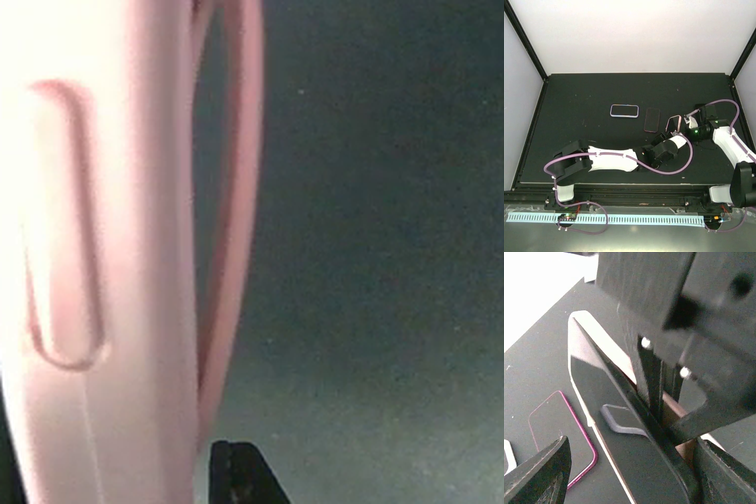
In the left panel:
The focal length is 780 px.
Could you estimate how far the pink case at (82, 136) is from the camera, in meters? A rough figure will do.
0.04 meters
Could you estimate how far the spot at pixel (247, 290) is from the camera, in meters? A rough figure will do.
0.22 meters
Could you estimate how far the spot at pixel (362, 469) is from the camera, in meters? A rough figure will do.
0.21 meters
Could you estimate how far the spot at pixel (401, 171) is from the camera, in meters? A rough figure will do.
0.19 meters
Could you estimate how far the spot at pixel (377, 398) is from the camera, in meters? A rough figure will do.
0.20 meters
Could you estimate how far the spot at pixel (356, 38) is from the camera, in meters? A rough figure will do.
0.19 meters
